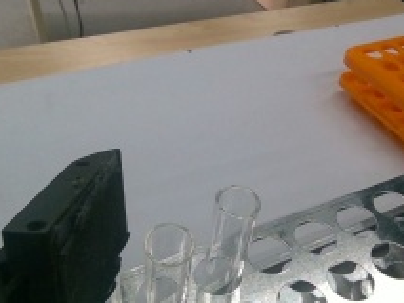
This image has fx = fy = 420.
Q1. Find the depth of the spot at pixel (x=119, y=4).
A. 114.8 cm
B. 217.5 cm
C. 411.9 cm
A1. B

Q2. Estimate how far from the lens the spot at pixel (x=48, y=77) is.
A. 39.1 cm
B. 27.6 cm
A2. A

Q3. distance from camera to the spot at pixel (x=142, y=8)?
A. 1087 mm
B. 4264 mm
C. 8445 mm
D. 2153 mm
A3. D

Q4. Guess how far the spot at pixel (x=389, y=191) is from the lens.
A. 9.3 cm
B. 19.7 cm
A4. B

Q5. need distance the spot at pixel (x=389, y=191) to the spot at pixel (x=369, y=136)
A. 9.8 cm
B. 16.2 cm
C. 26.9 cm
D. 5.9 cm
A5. B

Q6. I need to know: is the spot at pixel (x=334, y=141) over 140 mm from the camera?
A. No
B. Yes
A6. B

